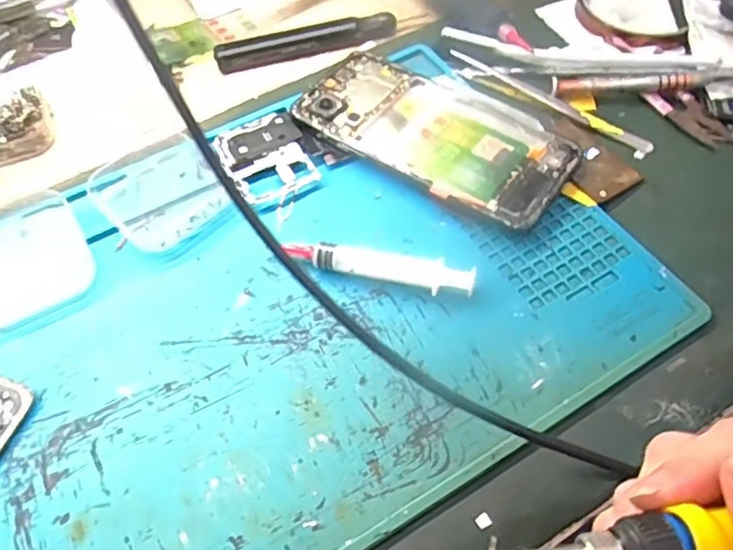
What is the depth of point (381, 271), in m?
0.295
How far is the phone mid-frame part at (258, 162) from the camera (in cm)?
35.0
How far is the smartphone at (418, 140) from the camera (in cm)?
34.9
